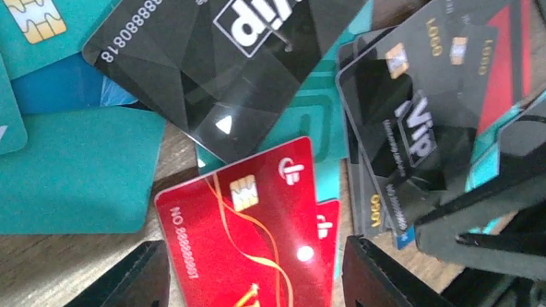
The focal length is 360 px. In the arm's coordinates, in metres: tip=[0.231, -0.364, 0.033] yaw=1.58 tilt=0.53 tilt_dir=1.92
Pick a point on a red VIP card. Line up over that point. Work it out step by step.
Red VIP card: pixel (251, 254)
Spot straight below the gripper: (222, 224)
Offset right in the image ≈ 0.011 m
Offset up in the image ≈ -0.015 m
Image right, in the arm's axes = (cos(yaw), sin(yaw)) = (cos(1.58), sin(1.58)) = (-0.009, 1.000)
Image up, in the arm's axes = (-sin(yaw), cos(yaw)) = (-1.000, -0.009)
Move = offset right × image right + offset up × image up = 0.011 × (-0.009, 1.000) + (-0.015) × (-1.000, -0.009) = (0.015, 0.011) m
Target = tip + move = (0.231, -0.364) + (0.015, 0.011) = (0.246, -0.353) m
Distance to move = √(0.015² + 0.011²) = 0.019 m
Lined up to begin with (within 0.02 m)? 0.019 < 0.02, so yes
